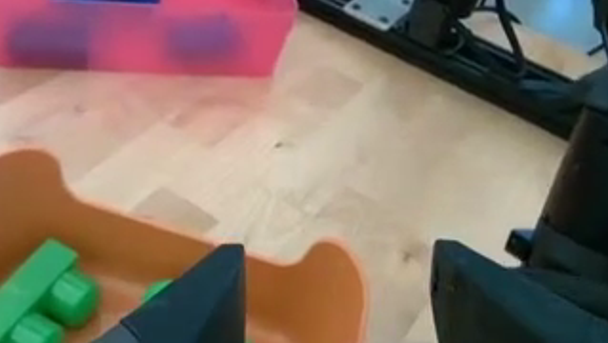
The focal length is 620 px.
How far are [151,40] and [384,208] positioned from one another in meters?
0.22

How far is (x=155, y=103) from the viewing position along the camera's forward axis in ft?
1.57

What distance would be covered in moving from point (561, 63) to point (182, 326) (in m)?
0.65

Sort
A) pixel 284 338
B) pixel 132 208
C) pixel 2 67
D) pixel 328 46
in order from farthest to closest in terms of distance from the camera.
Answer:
pixel 328 46
pixel 2 67
pixel 132 208
pixel 284 338

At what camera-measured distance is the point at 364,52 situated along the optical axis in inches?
23.59

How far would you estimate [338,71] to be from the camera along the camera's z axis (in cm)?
56.6

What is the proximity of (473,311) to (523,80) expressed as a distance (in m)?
0.54

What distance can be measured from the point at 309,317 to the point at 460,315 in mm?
247

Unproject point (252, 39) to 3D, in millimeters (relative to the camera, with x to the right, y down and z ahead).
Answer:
(-42, -107, 500)

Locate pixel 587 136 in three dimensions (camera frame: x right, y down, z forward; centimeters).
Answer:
(9.8, -1.2, 21.6)

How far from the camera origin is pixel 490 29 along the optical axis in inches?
26.30

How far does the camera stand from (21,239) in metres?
0.34

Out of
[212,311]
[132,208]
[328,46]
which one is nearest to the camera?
[212,311]

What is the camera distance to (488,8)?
0.71 meters

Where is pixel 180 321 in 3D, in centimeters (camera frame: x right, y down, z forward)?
(-1.5, 1.8, 7.4)

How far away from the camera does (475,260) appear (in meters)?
0.10

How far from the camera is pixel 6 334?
28.7cm

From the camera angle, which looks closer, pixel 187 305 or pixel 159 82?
pixel 187 305

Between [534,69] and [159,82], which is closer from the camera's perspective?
[159,82]

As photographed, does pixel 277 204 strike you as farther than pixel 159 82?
No

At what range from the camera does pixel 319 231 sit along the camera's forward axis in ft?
1.38

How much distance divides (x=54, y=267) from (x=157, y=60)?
23.0 centimetres

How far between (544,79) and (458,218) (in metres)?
0.22
